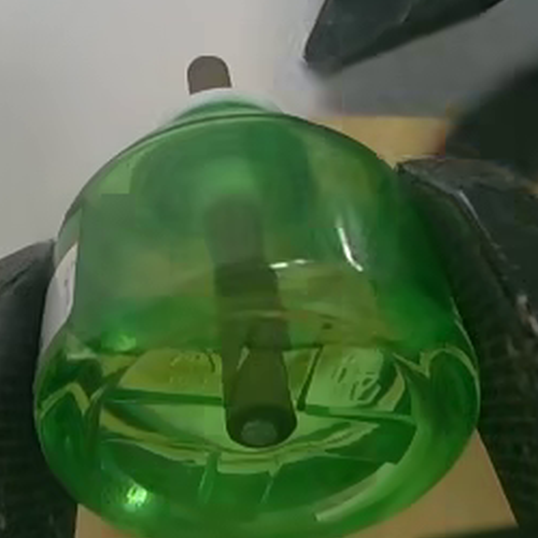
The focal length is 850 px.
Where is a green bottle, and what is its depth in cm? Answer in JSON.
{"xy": [259, 366], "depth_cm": 8.0}
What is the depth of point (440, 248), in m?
0.09
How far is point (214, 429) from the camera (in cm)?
8.5
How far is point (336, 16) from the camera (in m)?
0.13
